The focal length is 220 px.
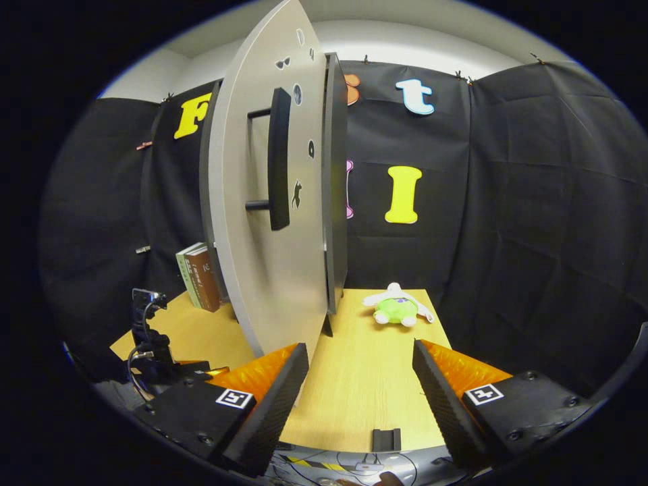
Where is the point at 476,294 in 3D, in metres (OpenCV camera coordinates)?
(0.741, 0.291, 0.846)

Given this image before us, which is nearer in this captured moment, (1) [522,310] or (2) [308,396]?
(2) [308,396]

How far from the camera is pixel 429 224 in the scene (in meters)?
0.976

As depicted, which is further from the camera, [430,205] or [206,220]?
[430,205]

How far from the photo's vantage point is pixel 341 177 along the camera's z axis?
24.35 inches

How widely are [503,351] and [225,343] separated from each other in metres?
1.135

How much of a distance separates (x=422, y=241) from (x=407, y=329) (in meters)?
0.553

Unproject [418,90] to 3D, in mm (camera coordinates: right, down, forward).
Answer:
(435, -902, 766)

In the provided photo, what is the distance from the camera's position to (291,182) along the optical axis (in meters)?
0.276

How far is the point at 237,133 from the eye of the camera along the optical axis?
0.141 metres

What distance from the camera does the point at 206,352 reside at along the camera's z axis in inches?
20.40

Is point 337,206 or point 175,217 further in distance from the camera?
point 175,217

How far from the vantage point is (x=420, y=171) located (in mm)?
903

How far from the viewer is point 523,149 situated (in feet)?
1.683

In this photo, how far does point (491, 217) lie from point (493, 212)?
0.087 feet

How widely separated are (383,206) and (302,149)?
0.726 meters

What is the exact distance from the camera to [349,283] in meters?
1.091

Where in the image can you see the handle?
[278, 158]
